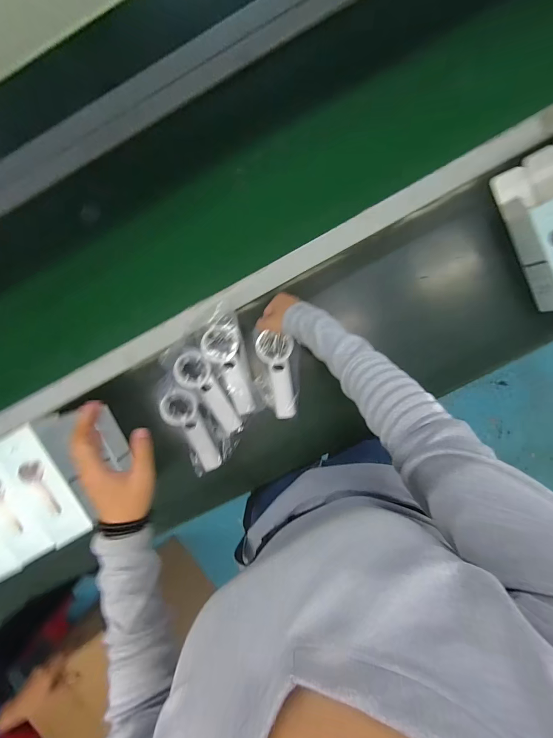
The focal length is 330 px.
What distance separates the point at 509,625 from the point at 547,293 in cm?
55.2

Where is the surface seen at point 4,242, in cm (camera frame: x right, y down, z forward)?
(-55.8, -26.0, 67.1)

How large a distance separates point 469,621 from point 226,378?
17.48 inches

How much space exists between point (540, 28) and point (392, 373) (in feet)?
2.279

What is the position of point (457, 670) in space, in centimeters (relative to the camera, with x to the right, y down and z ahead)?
(8.2, 13.7, 14.9)

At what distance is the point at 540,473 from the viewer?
127.0 cm

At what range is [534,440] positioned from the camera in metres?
1.277

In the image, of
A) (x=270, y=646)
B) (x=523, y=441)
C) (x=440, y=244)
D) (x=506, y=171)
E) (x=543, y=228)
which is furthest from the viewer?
(x=523, y=441)

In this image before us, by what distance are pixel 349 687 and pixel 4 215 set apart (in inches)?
33.95

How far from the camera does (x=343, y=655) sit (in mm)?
177

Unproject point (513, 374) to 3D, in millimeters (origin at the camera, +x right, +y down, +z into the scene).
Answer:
(914, 22, 1261)

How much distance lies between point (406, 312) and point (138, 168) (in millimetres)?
597

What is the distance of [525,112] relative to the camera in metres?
0.583

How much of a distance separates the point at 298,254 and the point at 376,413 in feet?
1.091

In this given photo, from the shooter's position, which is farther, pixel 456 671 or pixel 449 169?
pixel 449 169

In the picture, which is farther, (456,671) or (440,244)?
(440,244)

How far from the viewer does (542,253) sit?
1.646 feet

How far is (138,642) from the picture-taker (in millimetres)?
335

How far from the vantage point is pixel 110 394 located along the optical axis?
591 mm

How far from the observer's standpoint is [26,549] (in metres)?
0.451

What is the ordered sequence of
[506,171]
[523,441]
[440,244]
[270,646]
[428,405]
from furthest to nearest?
[523,441], [440,244], [506,171], [428,405], [270,646]

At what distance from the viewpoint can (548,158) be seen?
1.750 feet
